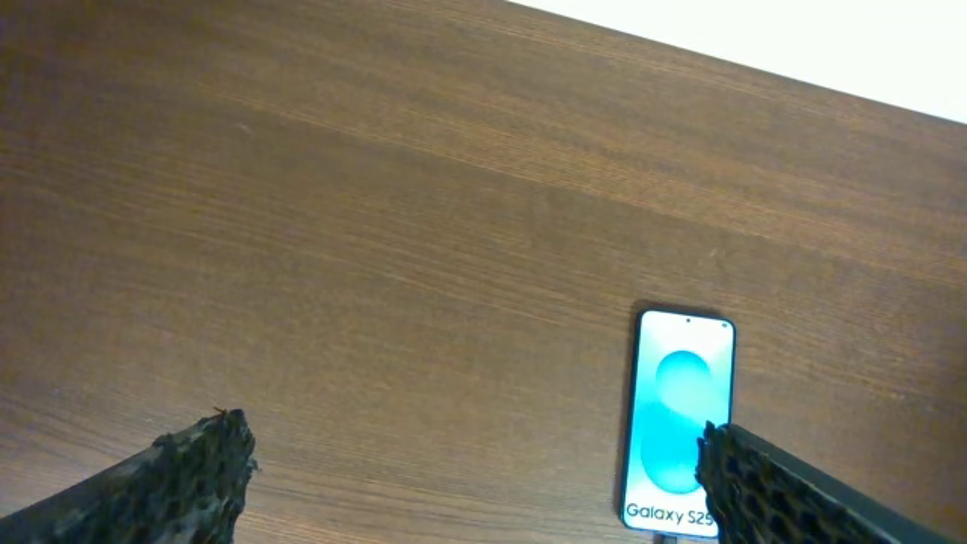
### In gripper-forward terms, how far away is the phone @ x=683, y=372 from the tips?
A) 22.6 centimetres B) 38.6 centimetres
A)

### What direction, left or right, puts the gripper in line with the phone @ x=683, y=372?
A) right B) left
A)

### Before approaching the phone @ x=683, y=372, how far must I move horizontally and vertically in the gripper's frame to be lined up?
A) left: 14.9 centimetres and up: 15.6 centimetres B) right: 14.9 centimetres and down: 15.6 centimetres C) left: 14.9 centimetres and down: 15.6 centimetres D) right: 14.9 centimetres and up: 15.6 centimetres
B)

